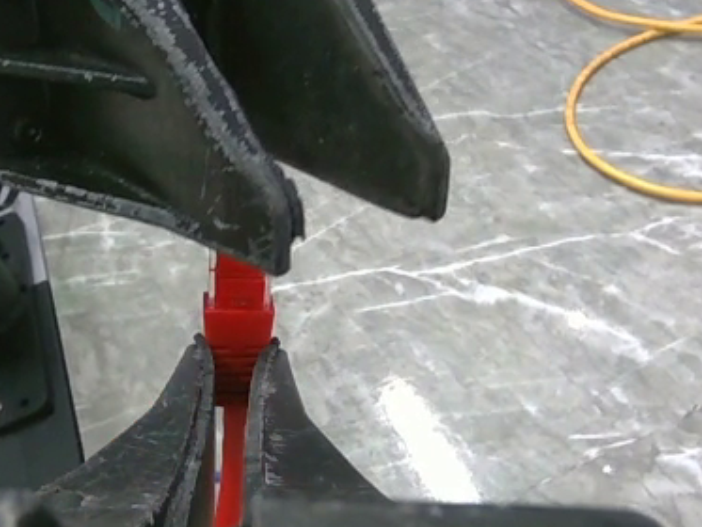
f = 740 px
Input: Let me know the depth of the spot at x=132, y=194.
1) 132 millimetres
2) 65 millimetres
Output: 1
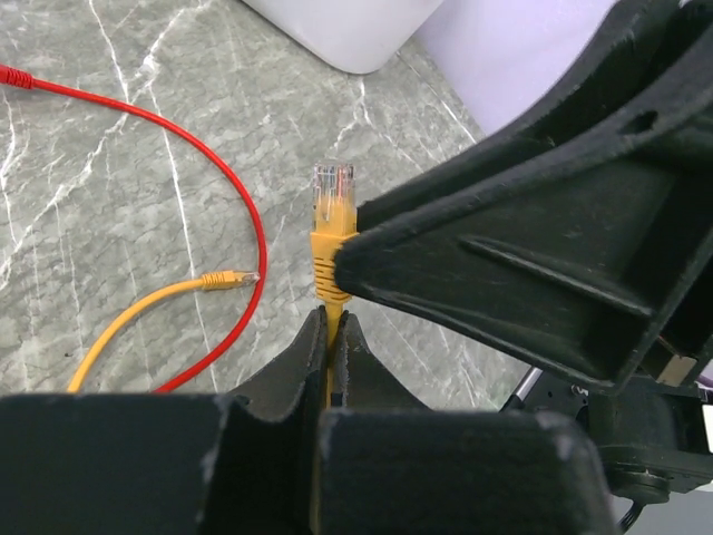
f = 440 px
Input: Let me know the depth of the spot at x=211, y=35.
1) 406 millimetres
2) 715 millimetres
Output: 1
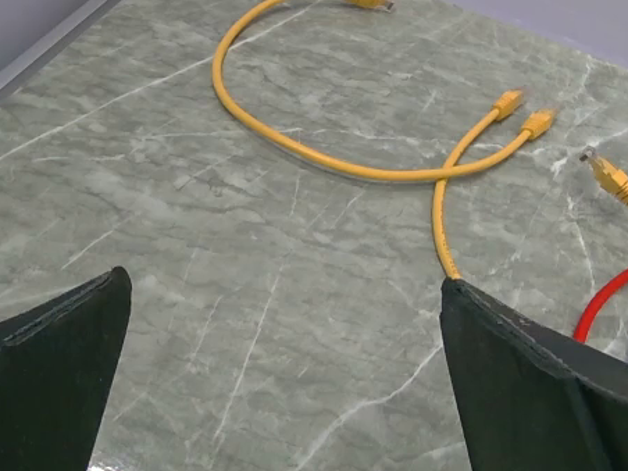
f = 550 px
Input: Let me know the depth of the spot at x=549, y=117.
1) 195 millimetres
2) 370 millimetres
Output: 2
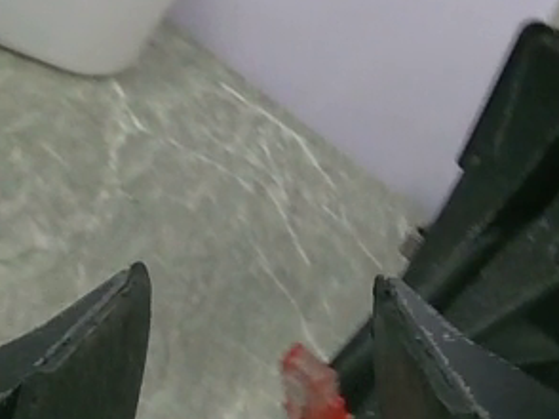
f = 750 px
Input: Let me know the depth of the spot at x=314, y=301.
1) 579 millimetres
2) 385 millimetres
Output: 1
